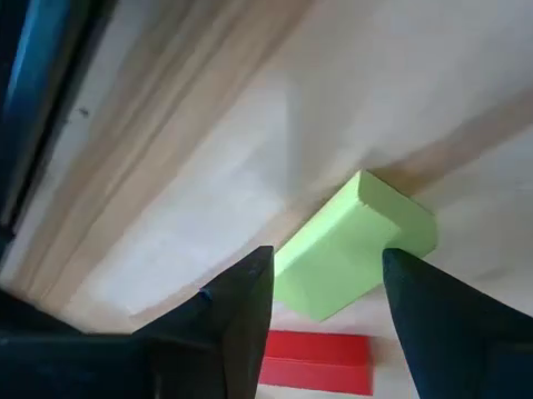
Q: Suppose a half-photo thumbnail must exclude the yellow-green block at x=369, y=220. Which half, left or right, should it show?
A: left
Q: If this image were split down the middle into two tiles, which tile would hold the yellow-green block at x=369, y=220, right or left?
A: right
